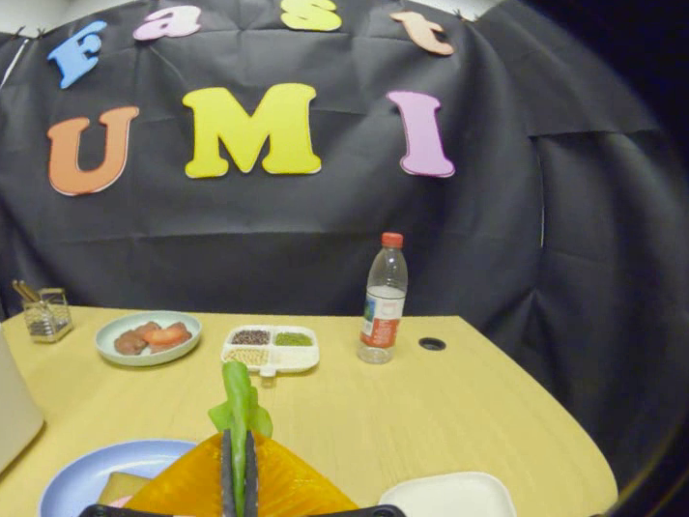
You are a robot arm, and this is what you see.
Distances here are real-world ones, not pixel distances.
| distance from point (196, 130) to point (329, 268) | 56.5 cm |
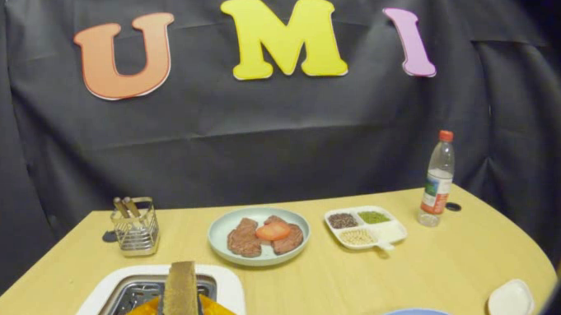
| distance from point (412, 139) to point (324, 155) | 36.9 cm |
